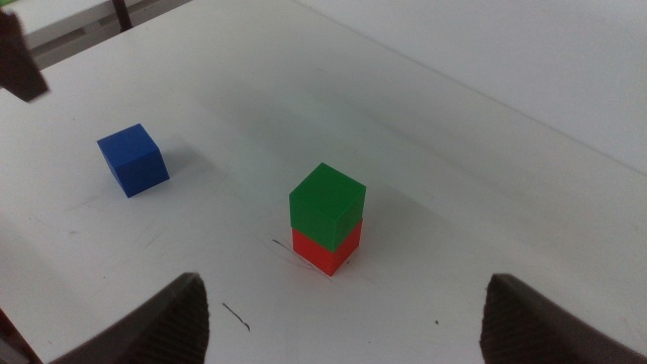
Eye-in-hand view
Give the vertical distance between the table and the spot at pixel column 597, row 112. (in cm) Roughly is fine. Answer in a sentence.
The spot at pixel column 597, row 112 is 5 centimetres above the table.
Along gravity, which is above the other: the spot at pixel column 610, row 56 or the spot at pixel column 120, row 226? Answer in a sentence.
Of the spot at pixel column 610, row 56 and the spot at pixel column 120, row 226, the spot at pixel column 610, row 56 is higher.
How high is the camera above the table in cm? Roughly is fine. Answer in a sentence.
The lens's height over the table is 40 centimetres.
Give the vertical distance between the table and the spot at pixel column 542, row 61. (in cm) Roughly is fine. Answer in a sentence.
The spot at pixel column 542, row 61 is 8 centimetres above the table.
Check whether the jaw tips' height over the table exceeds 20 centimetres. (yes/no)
yes
